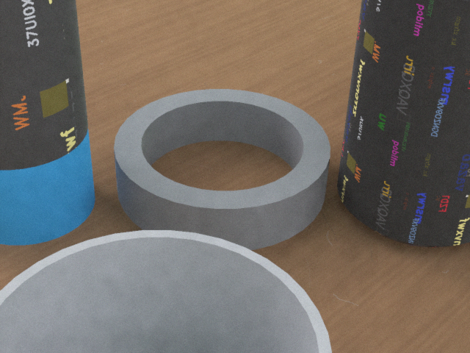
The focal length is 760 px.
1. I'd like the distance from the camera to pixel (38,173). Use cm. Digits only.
31.0
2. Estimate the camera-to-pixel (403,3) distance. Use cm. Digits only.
27.6
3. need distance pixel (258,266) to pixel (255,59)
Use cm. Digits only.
29.2
